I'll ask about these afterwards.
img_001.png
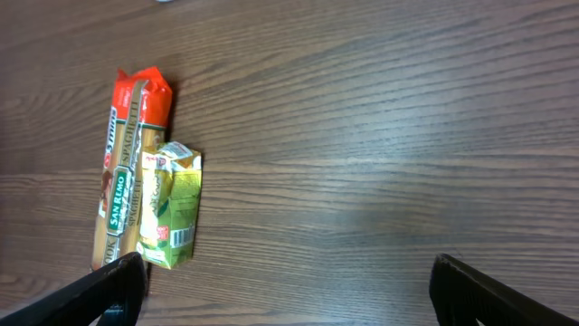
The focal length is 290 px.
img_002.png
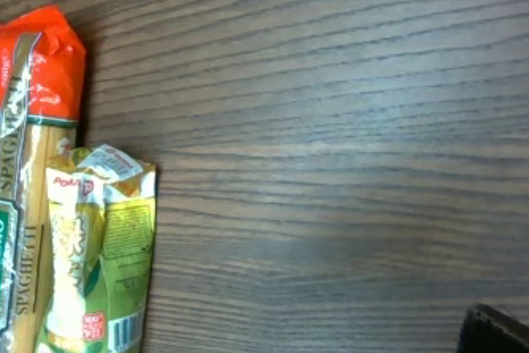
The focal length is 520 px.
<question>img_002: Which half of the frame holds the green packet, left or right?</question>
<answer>Left</answer>
